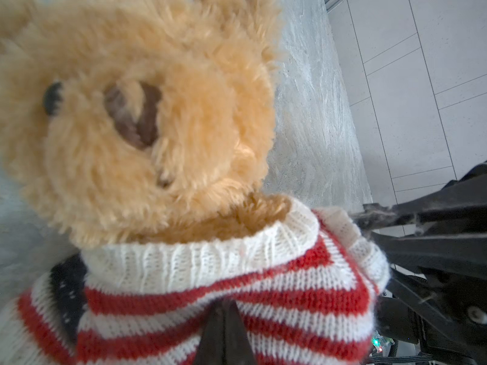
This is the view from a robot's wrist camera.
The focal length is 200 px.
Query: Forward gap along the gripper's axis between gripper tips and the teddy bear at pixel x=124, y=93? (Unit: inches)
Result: Still 0.3 in.
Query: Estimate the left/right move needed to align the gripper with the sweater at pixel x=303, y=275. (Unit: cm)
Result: Just about 3.2 cm to the right.
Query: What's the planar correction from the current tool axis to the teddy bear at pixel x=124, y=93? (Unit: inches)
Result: It's 1.1 in to the left and 3.4 in up in the gripper's frame.
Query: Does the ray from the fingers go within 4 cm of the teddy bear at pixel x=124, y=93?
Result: no
